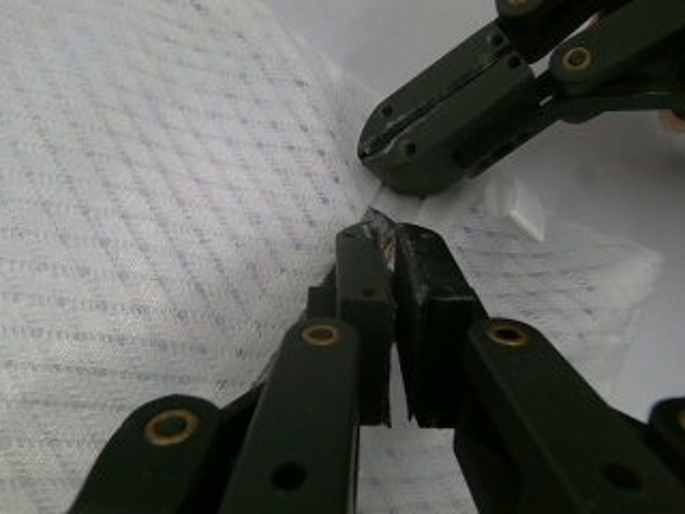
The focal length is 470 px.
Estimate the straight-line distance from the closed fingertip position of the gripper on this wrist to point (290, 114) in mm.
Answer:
46

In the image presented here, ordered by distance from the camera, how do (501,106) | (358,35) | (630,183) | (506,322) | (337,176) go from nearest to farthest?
(506,322) < (501,106) < (337,176) < (358,35) < (630,183)

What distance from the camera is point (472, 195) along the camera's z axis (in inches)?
5.11

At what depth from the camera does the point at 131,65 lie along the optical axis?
0.359 ft

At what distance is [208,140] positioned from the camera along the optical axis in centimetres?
11.1

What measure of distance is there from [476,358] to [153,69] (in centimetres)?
9.9

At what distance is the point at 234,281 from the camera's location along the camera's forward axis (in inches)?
4.00

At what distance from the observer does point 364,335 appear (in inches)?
3.02

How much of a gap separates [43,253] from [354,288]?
0.061m

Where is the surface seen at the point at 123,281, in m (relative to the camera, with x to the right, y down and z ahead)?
(-0.044, 0.005, 0.093)

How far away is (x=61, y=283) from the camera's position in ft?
0.292

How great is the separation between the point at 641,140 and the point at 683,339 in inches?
3.00

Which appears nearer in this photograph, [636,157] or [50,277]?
[50,277]

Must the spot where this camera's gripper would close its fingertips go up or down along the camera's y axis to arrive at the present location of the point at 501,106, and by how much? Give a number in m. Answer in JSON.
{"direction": "up", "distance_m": 0.033}

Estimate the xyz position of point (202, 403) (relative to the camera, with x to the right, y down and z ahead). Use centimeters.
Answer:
(-1.8, 1.9, 6.1)

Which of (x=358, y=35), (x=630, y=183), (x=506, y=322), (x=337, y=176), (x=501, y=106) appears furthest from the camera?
(x=630, y=183)

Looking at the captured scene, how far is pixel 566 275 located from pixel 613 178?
65 millimetres

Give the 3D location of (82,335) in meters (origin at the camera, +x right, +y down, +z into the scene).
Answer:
(-0.049, 0.015, 0.087)

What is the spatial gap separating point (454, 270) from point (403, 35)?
99mm

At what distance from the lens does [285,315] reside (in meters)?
0.103

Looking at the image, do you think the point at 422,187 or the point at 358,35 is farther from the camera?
the point at 358,35

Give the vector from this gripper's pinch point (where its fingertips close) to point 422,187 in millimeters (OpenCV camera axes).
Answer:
(10, -19, 1)

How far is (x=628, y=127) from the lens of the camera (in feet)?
0.583

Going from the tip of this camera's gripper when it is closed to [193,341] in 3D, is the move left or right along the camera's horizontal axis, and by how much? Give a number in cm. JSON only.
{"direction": "left", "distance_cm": 3.9}

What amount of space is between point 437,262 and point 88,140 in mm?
79

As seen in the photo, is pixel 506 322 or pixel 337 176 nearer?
pixel 506 322

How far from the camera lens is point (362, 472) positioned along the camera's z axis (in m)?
0.097
